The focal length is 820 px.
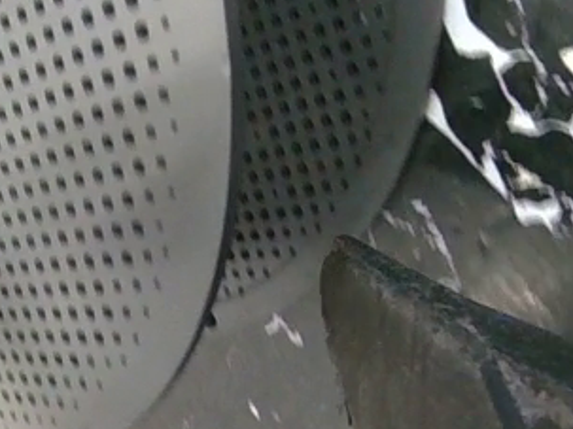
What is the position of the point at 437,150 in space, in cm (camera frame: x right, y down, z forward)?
(2.8, -1.3, 16.8)

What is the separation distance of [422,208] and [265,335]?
58mm

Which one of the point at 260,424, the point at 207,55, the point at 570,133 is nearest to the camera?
the point at 207,55

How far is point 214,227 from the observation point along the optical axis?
0.114 m

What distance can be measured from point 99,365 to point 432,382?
58 millimetres

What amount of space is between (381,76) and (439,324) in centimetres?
7.0

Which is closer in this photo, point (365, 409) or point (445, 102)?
point (365, 409)

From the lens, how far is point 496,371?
95 millimetres

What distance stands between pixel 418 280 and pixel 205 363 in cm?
11.3

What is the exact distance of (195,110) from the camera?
10.8cm

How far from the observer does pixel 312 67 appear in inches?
6.81

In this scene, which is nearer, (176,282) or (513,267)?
(176,282)

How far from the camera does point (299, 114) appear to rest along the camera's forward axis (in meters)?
0.179

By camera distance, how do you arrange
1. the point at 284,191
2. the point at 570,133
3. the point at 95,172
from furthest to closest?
the point at 284,191, the point at 570,133, the point at 95,172

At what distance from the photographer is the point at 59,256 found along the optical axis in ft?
0.446

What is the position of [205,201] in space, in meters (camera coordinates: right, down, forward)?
(-0.011, -0.002, 0.113)

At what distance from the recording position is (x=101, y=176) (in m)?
0.125

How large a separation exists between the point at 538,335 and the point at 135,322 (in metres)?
0.058

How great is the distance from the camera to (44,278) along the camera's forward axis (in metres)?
0.141

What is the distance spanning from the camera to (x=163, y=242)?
0.396 feet

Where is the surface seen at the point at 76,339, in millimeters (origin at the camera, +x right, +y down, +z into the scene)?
(-37, 22, 142)

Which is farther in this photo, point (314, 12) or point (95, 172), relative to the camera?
point (314, 12)
